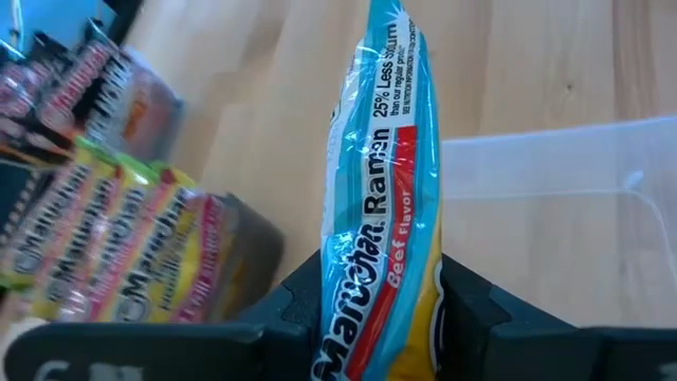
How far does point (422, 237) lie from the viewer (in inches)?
2.82

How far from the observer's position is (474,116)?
0.29 m

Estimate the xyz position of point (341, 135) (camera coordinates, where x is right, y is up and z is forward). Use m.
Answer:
(0.000, 0.014, 0.083)

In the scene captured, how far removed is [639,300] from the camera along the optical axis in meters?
0.22

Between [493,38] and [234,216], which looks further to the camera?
[493,38]

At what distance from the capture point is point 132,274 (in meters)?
0.21

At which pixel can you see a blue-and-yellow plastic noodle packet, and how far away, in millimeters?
(386, 181), 75 millimeters

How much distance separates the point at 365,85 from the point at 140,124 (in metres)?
0.36

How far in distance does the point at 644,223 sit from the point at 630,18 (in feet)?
0.57

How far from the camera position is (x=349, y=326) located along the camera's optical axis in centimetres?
6.6

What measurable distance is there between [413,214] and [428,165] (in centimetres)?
1.2

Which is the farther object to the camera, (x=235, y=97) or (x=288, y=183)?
(x=235, y=97)

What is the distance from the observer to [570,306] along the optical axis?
0.23 meters

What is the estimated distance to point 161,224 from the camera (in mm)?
228

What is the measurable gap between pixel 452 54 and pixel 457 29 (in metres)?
0.03

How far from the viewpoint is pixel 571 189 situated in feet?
0.82

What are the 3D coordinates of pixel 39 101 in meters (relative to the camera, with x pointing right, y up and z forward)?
(-0.273, 0.085, 0.307)

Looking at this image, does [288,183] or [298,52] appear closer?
[288,183]
